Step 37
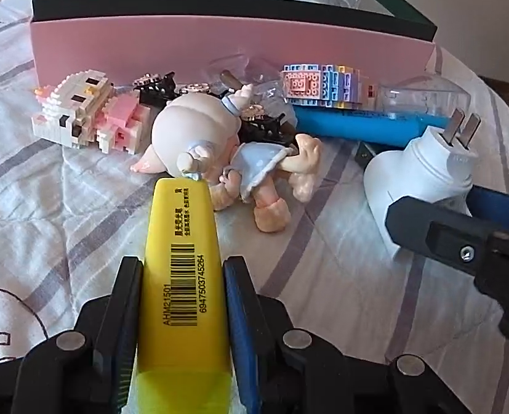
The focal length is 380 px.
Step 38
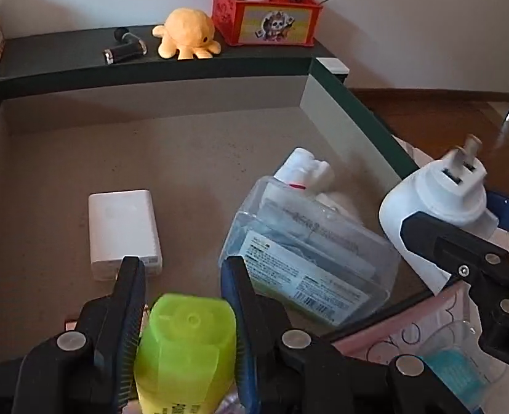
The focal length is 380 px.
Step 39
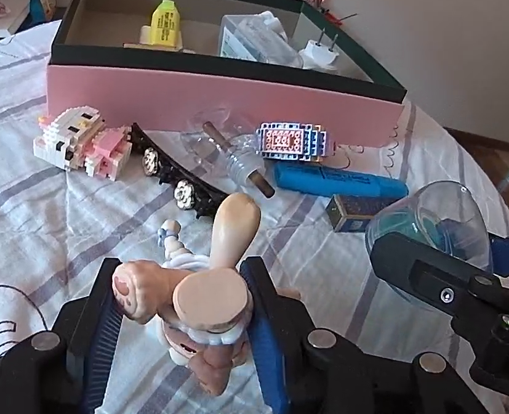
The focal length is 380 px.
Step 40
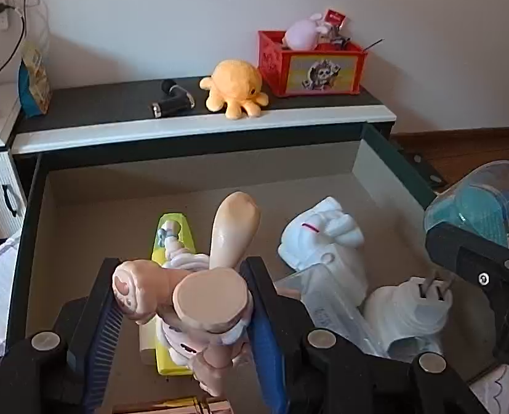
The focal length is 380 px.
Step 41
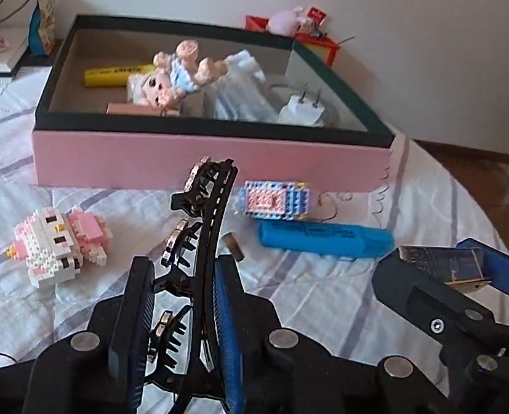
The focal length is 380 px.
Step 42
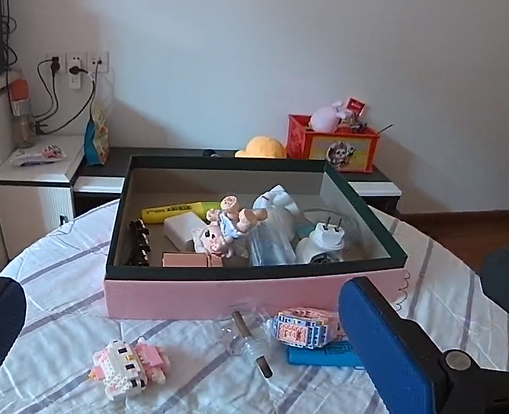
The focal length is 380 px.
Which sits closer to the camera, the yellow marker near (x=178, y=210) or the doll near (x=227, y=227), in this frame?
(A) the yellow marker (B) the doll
(B)
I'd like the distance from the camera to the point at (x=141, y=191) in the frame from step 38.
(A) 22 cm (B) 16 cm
(A)
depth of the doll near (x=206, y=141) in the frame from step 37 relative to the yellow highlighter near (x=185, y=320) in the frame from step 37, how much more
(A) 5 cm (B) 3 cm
(A)
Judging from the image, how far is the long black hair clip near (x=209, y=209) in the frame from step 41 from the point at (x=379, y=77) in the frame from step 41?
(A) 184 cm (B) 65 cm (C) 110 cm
(A)
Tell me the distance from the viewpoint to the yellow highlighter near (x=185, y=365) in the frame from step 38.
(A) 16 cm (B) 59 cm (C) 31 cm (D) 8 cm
(D)
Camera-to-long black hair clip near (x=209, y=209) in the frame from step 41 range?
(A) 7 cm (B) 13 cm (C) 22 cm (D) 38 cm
(B)
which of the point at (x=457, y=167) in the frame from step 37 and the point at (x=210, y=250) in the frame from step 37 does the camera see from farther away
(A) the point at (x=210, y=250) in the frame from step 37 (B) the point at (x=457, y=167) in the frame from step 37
(B)
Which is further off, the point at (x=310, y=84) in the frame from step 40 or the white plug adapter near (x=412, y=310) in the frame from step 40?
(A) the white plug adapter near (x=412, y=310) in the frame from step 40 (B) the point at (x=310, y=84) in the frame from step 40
(B)
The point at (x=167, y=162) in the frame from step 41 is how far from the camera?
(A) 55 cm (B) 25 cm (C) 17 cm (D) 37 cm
(B)
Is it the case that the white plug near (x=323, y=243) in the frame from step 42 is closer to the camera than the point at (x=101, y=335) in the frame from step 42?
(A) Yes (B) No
(B)
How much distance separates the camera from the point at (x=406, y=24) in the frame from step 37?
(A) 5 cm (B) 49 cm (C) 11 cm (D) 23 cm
(D)
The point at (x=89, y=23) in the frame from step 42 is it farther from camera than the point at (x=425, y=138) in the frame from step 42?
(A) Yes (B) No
(B)
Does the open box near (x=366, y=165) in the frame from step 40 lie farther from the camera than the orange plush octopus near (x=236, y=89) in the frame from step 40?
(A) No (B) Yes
(A)
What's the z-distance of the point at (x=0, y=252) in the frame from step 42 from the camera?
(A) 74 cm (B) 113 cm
(B)
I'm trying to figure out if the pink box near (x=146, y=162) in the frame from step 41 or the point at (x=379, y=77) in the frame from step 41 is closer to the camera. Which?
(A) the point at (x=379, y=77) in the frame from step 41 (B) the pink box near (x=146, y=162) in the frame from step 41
(B)
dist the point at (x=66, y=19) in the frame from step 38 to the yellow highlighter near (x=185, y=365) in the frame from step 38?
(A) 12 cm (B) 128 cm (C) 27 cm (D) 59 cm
(B)
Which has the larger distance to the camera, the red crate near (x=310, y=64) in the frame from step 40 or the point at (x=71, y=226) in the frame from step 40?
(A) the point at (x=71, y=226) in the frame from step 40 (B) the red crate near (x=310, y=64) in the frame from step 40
(B)
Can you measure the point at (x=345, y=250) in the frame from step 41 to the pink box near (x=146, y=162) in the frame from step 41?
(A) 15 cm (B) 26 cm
(A)
